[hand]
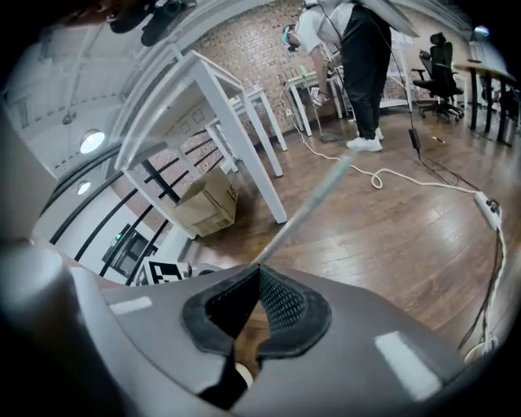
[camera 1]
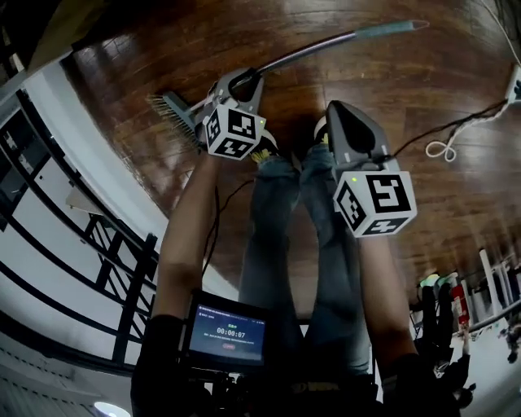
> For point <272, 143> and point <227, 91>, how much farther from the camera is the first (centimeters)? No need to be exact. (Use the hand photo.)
126 cm
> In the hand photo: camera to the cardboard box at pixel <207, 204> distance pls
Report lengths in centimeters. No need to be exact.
64 cm
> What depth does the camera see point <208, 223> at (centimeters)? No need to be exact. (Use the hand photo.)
75 cm
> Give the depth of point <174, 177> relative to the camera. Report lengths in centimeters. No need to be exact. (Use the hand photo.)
249 cm
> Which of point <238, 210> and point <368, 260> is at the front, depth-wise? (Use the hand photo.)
point <368, 260>
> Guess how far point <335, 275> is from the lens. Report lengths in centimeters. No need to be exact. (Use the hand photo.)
33 cm
